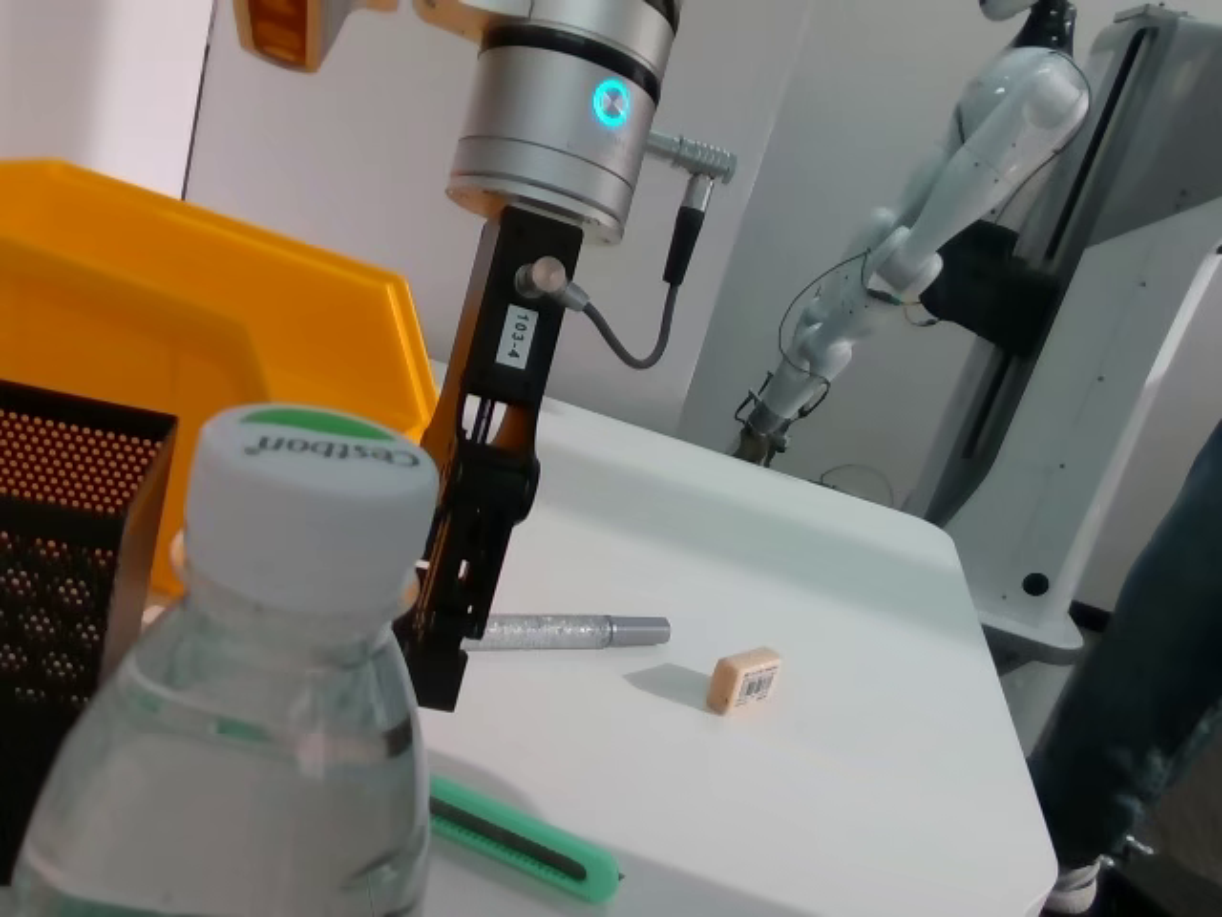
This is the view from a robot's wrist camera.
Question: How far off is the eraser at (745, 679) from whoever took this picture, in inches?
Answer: 18.8 in or so.

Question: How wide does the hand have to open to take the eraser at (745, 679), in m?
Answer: That'd be about 0.032 m.

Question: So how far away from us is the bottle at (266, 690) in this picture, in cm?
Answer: The bottle at (266, 690) sits about 15.3 cm away.

